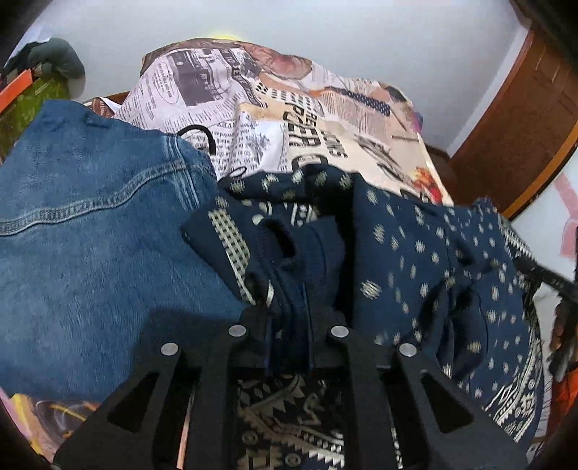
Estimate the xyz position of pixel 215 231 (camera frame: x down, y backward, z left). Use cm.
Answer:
(-0.3, -10.9, 3.8)

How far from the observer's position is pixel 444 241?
0.554 ft

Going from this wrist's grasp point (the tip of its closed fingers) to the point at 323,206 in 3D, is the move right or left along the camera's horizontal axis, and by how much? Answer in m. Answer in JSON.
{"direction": "right", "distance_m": 0.025}

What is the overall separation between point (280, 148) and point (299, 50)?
1060 millimetres

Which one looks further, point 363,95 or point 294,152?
point 363,95

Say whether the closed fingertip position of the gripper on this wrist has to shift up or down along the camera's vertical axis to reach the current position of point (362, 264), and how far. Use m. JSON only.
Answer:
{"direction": "up", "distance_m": 0.020}

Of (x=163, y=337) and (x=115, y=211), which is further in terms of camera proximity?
(x=115, y=211)

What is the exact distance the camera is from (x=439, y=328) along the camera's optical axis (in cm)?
12.0

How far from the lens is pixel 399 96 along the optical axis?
1.669 feet

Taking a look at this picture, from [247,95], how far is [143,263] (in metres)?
0.32

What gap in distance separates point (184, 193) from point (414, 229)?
16.6 cm

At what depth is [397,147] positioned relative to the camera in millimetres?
455

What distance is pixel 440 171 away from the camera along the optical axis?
1585 mm

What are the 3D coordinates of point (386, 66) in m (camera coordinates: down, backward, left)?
(-1.040, -0.962, -0.600)

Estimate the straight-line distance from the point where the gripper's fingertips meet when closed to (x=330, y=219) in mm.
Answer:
52

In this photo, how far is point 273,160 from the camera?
251 millimetres

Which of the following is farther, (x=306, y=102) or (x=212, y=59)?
(x=306, y=102)

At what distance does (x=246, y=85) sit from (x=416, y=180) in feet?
1.25

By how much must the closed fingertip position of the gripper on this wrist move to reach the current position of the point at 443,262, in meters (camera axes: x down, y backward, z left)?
(-0.012, -0.028, -0.135)

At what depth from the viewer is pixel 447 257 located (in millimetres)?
163

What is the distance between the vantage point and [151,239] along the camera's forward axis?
0.10 m

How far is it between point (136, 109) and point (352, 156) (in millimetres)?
305

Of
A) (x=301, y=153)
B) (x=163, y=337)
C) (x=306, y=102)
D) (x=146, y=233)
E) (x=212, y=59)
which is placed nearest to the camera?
(x=163, y=337)

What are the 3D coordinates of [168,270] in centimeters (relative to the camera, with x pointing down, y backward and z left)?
(1.6, -9.1, 5.6)

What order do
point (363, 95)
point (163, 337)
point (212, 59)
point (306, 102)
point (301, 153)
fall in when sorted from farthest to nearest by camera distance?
point (363, 95), point (306, 102), point (212, 59), point (301, 153), point (163, 337)

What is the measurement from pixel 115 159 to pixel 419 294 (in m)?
0.24

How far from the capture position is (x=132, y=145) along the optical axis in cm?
12.9
